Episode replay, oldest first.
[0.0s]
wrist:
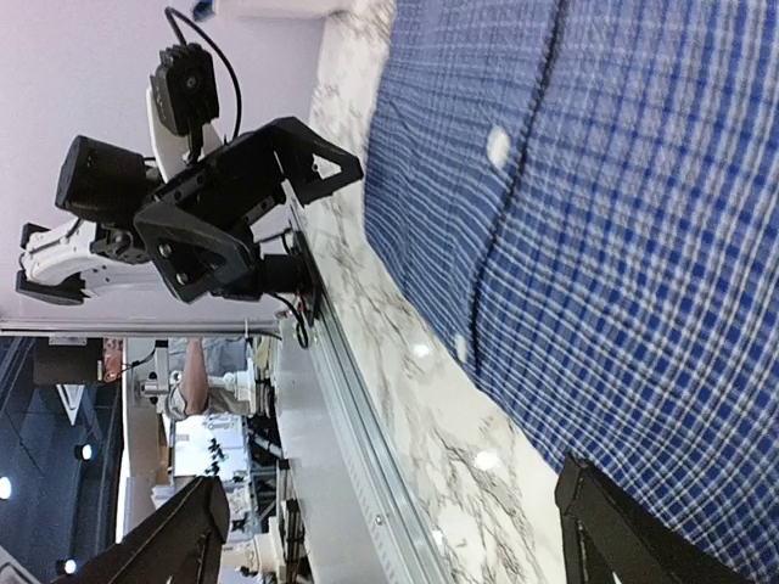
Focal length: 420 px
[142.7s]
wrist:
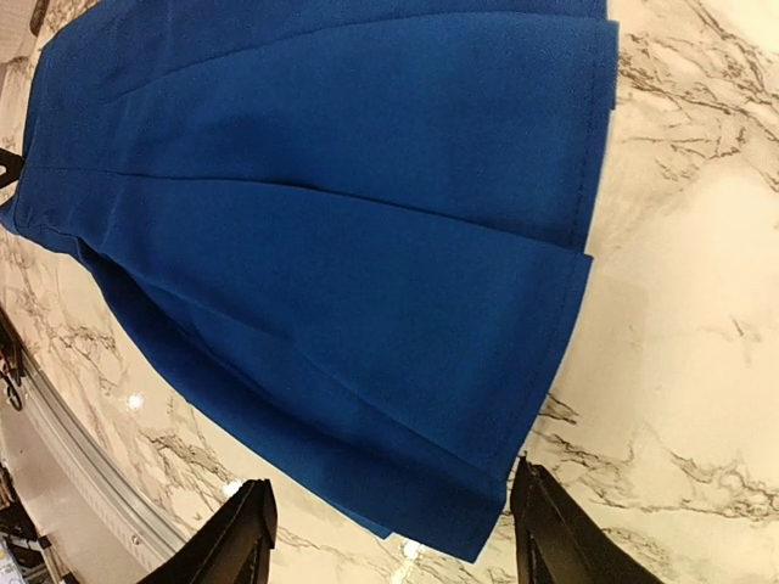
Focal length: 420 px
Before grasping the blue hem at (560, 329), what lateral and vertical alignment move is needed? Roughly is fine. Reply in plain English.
The offset is 2 inches right and 1 inch up.
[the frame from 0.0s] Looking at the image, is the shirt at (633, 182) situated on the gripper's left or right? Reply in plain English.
Right, I think.
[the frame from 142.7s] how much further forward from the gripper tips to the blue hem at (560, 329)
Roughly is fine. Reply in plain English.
Looks like 2 inches.
